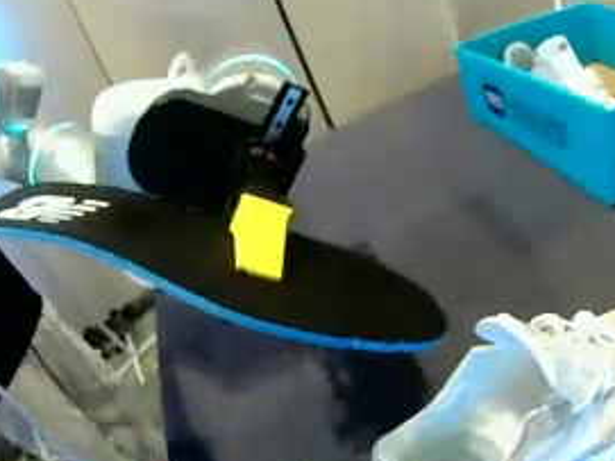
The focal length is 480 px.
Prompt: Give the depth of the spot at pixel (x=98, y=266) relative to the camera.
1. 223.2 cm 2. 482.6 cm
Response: 1. 223.2 cm

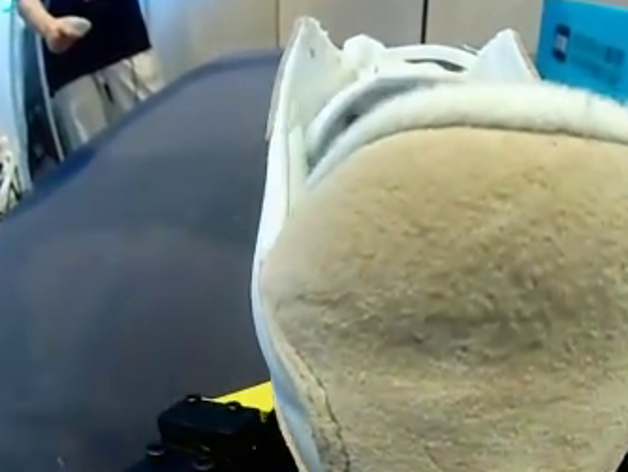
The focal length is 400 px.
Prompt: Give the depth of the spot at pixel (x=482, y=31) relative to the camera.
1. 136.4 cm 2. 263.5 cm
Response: 1. 136.4 cm

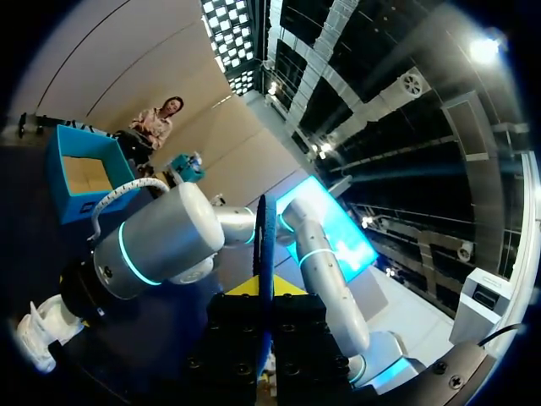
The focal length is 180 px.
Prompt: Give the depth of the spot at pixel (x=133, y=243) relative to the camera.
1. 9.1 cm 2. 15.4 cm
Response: 2. 15.4 cm

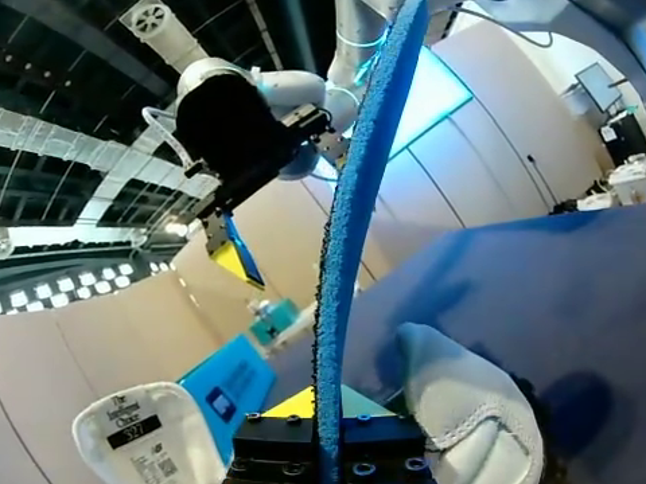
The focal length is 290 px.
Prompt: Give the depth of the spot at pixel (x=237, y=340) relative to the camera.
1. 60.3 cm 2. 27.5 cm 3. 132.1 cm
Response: 1. 60.3 cm

